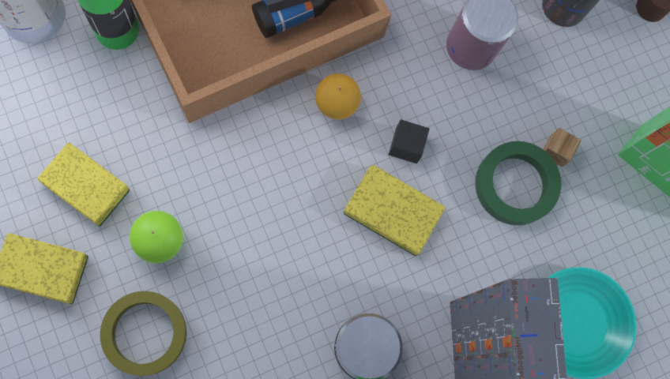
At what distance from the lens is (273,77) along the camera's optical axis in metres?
1.108

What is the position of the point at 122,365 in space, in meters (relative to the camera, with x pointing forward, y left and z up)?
(1.021, 0.264, -0.218)

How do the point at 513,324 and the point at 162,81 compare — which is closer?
the point at 513,324

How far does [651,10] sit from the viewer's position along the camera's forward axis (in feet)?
3.872

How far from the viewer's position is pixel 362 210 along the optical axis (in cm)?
108.7

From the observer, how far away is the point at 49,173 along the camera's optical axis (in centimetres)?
106.1

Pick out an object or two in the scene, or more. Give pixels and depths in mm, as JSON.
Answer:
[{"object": "cube", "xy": [562, 146], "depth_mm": 1117}, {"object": "sponge", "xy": [394, 210], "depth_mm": 1090}, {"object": "can", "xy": [481, 32], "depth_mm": 1062}]

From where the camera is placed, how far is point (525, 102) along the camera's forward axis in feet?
3.820

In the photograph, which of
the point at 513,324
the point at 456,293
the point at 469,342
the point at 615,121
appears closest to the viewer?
the point at 513,324

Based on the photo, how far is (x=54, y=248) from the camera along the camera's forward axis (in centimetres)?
104.3

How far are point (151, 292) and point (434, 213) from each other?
38.0cm

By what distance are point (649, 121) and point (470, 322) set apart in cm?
39.9

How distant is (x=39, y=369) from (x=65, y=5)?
493mm

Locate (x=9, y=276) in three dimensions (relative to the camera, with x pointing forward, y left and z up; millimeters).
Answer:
(1032, 406, -109)

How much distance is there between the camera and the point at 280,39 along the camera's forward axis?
1.153 metres

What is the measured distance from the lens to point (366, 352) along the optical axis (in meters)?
1.037

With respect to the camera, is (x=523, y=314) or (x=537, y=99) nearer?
(x=523, y=314)

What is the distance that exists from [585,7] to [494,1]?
14.3 centimetres
